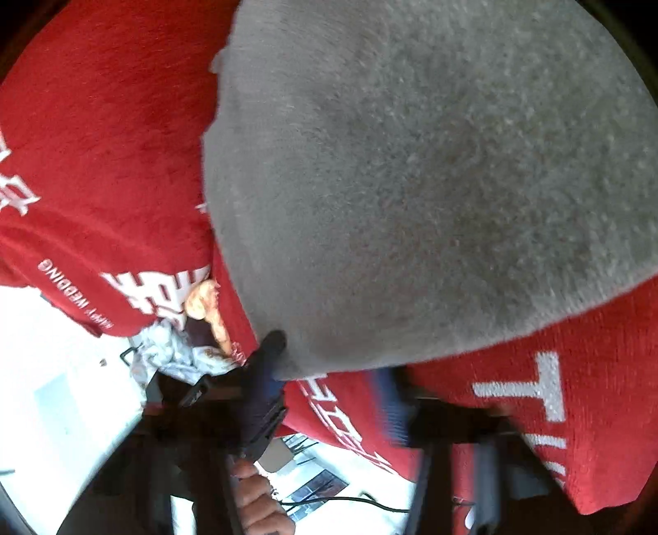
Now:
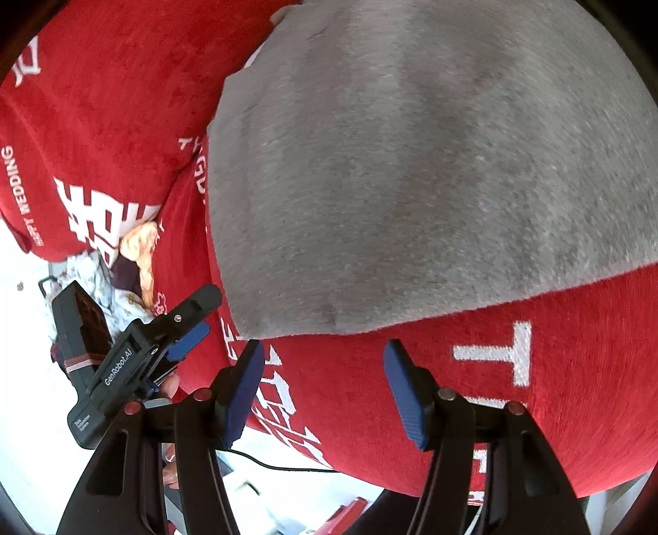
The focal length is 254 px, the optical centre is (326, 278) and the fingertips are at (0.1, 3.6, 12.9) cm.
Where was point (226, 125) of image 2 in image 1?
[218, 184]
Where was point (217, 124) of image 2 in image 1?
[210, 185]
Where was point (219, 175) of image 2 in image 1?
[225, 235]
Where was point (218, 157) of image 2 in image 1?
[220, 217]
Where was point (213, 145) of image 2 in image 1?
[213, 206]
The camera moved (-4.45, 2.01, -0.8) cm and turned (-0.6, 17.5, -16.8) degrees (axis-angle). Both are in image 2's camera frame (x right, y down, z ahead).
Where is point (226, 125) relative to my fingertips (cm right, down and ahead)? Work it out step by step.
In image 1: (218, 184)
Lens distortion: too large to triangulate
Depth ≈ 18.4 cm
Right of the camera ≈ -8.9 cm
Down from the camera ≈ -13.6 cm
Offset = (right, down, depth) − fingertips = (-8.9, -13.6, 18.4) − (0.1, 3.6, 12.9) = (-9.0, -17.2, 5.5) cm
If I closed now, would that point be between the fingertips? no
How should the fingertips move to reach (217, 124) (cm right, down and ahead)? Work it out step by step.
In image 1: (210, 185)
Lens distortion: too large to triangulate
Depth ≈ 19.6 cm
Right of the camera ≈ -10.5 cm
Down from the camera ≈ -14.9 cm
Offset = (right, down, depth) − fingertips = (-10.5, -14.9, 19.6) − (0.1, 3.6, 12.9) = (-10.6, -18.5, 6.7) cm
If I closed now, would that point be between the fingertips? no
